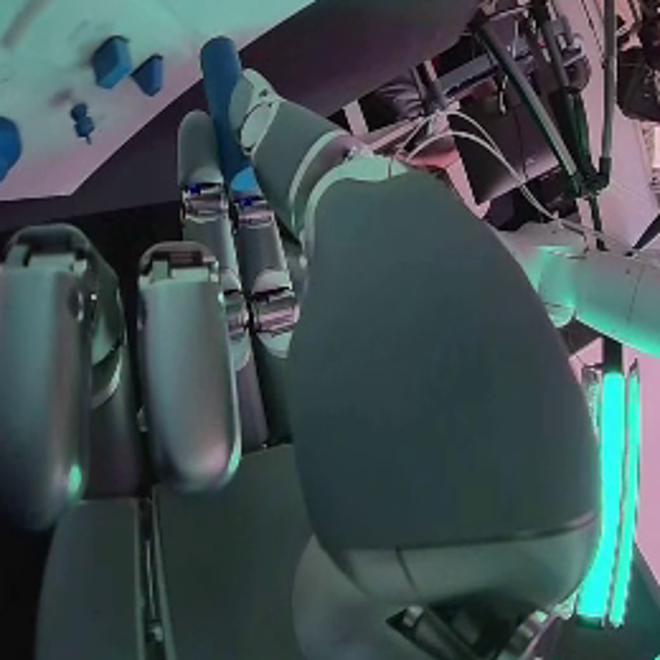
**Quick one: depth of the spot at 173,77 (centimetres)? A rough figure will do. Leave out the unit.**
22

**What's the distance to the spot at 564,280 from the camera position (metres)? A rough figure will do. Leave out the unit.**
0.39

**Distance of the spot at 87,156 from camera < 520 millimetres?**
yes

